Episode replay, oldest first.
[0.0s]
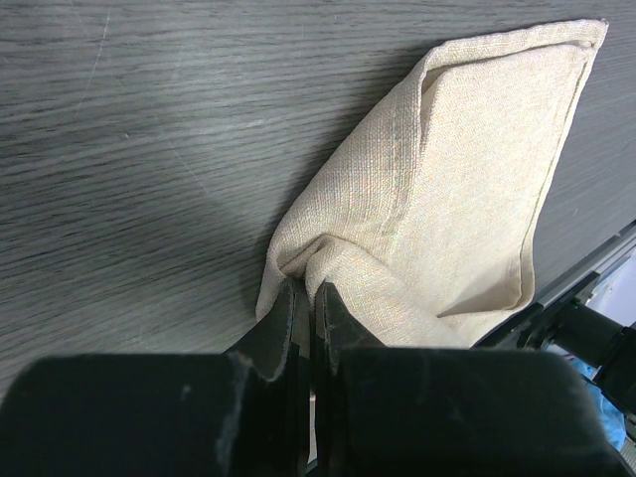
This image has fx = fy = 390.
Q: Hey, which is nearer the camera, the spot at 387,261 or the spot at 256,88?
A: spot at 256,88
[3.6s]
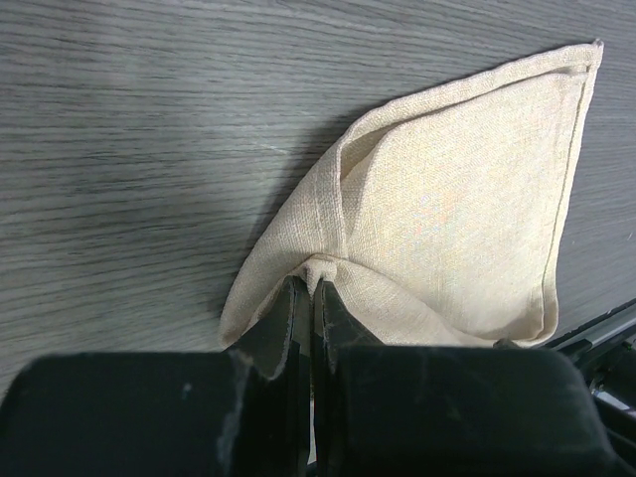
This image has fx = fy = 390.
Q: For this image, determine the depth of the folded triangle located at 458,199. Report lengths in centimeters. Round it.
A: 19
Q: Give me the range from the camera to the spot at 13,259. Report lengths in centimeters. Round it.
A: 10
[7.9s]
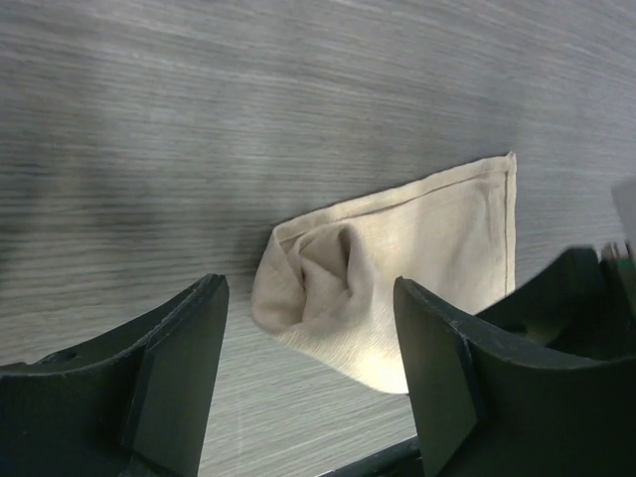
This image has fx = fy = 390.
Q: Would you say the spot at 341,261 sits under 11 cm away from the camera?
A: no
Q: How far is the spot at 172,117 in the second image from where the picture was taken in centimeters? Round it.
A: 11
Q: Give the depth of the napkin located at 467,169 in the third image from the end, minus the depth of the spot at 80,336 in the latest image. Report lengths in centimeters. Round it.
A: 5
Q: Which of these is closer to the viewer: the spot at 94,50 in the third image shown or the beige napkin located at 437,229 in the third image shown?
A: spot at 94,50 in the third image shown
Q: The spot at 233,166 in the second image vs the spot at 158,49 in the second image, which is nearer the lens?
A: spot at 158,49 in the second image
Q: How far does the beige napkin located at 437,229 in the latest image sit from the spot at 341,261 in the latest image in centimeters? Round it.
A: 8
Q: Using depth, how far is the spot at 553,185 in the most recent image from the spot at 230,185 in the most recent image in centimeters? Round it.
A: 25
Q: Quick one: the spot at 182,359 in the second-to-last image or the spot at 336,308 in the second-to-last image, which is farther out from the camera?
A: spot at 336,308 in the second-to-last image
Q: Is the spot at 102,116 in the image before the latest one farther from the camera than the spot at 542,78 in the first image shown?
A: no
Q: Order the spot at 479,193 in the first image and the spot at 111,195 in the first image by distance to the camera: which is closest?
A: spot at 111,195 in the first image
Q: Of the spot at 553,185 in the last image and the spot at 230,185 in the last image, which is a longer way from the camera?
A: spot at 553,185 in the last image
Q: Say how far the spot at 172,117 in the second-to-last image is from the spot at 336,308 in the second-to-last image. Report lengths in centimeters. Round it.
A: 7
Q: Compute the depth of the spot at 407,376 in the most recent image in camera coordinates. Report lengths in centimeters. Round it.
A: 13
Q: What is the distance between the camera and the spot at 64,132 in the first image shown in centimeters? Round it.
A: 9
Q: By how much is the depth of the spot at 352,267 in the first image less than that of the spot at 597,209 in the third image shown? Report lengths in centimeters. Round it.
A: 19
